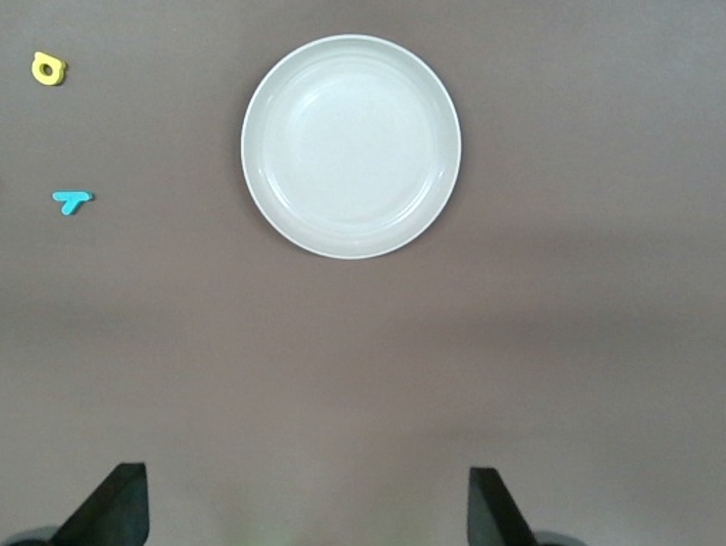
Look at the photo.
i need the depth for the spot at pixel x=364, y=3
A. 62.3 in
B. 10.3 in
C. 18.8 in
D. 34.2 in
C.
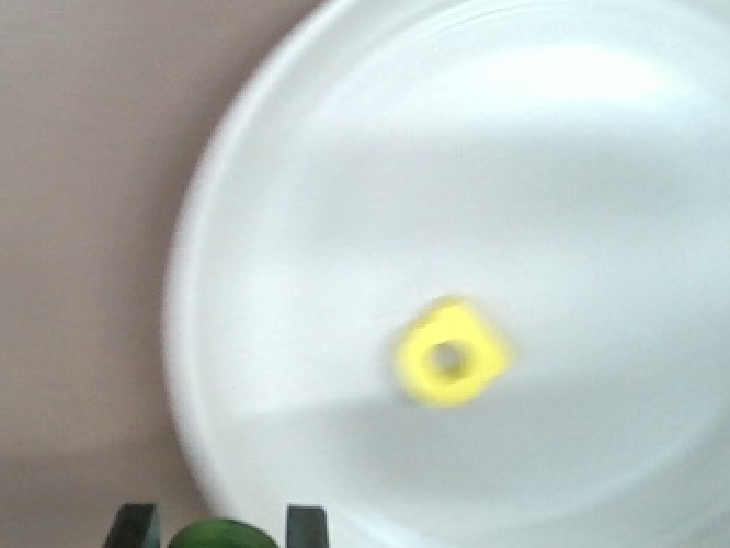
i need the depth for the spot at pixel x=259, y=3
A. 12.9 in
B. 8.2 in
B.
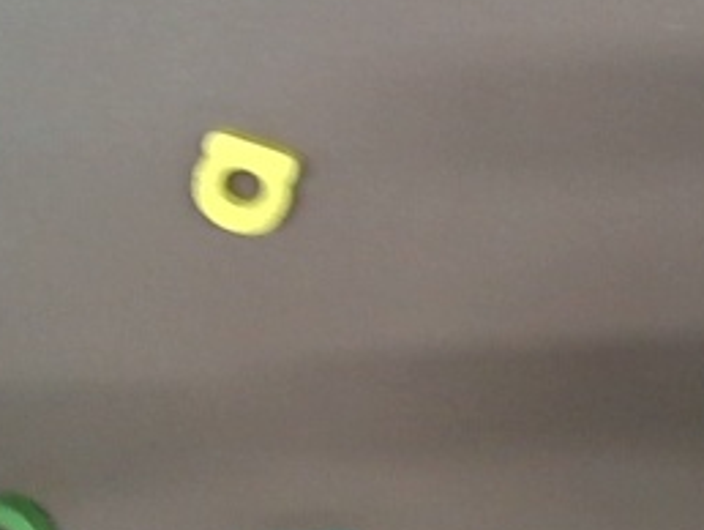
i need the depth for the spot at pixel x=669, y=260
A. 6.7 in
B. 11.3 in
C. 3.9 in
B.
